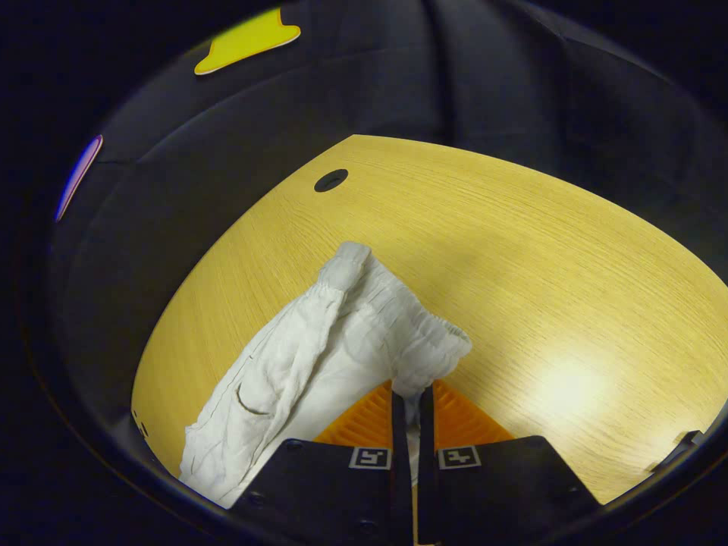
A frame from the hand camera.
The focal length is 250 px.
Q1. which of the spot at <398, 155> and the spot at <612, 280> does the camera see from farther away
A1. The spot at <398, 155>

Q2. Check whether the distance from the camera to the spot at <288, 127> is below 80 cm. (Y/N)
A2. Y

Q3. Give me the depth of the spot at <572, 328>. Report lengths in cm.
A3. About 10.7 cm

Q4. distance camera the spot at <233, 352>
Report lengths in cm.
A4. About 22.3 cm

Q5. Can you estimate how far the spot at <601, 174> is from the spot at <288, 127>? Report lengths in cm.
A5. About 66.0 cm

Q6. What depth would a depth sensor at the camera report for the spot at <601, 174>? Report lengths in cm.
A6. About 29.8 cm

Q7. What is the distance between the camera and the spot at <592, 303>? Report lengths in cm.
A7. About 10.7 cm

